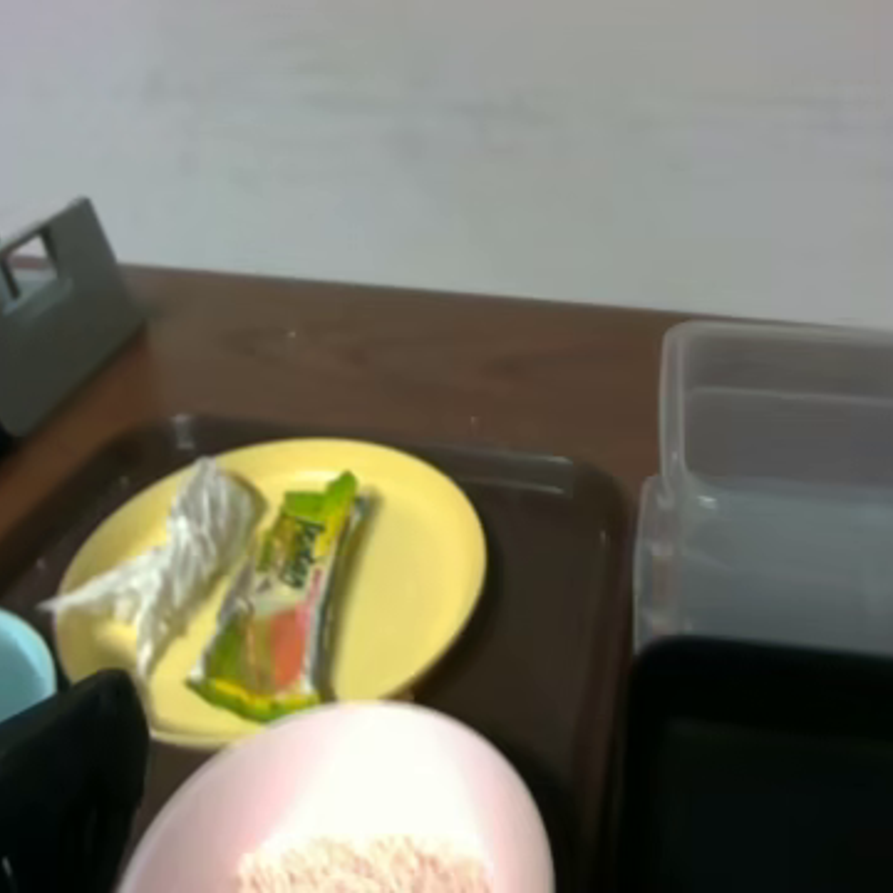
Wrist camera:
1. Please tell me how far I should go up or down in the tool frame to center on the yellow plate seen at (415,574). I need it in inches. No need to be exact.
down 6 inches
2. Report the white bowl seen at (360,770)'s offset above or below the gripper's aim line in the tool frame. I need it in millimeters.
down 143 millimeters
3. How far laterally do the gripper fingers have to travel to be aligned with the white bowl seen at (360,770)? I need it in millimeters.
left 57 millimeters
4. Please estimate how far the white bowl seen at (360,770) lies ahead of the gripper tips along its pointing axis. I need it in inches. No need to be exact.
5 inches
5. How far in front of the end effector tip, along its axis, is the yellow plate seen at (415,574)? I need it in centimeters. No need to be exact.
25 centimeters
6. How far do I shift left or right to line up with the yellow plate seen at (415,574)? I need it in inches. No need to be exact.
left 2 inches
